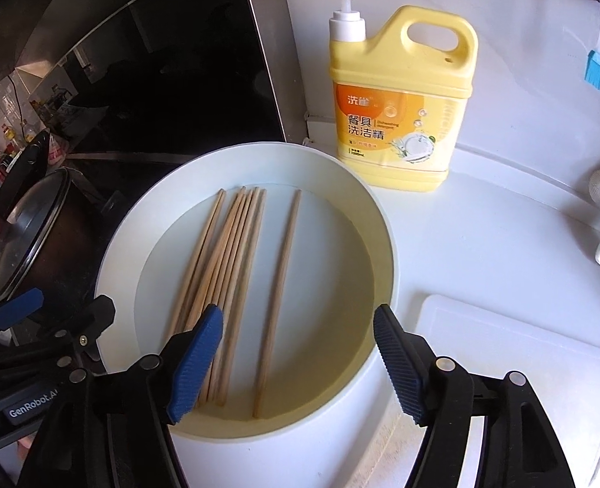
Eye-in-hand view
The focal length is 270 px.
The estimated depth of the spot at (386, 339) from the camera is 9.6 cm.
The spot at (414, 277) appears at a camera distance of 25.5 cm.
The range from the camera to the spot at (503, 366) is 17.9 cm.
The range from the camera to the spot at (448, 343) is 20.5 cm.
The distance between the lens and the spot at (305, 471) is 17.3 cm.
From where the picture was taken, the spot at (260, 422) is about 17.3 cm away.
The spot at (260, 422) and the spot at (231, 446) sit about 6.6 cm from each other.
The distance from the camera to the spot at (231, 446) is 19.3 cm.
